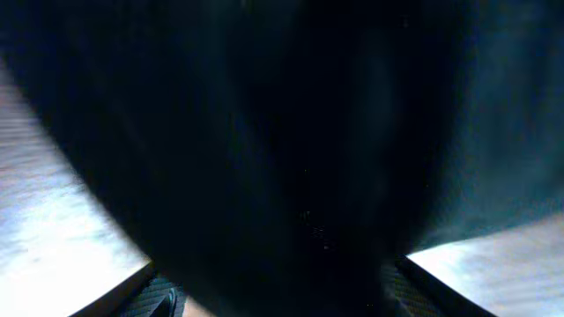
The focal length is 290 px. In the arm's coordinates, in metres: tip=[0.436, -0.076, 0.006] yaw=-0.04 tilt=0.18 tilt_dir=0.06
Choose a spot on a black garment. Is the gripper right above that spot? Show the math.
Black garment: at (336, 129)
Going straight down, the gripper lands at: (274, 235)
Gap right in the image ≈ 0.021 m
Gap up in the image ≈ 0.040 m
Image right, in the arm's axes = (cos(yaw), sin(yaw)) = (cos(-0.04), sin(-0.04)) = (0.999, -0.040)
Image up, in the arm's axes = (-sin(yaw), cos(yaw)) = (0.040, 0.999)
Move = gap right × image right + gap up × image up = 0.021 × (0.999, -0.040) + 0.040 × (0.040, 0.999) = (0.023, 0.039) m
New position = tip + move = (0.436, -0.076) + (0.023, 0.039) = (0.459, -0.037) m
Length of the move = √(0.023² + 0.039²) = 0.045 m
Lined up (within 0.02 m)? 0.045 ≥ 0.02, so no
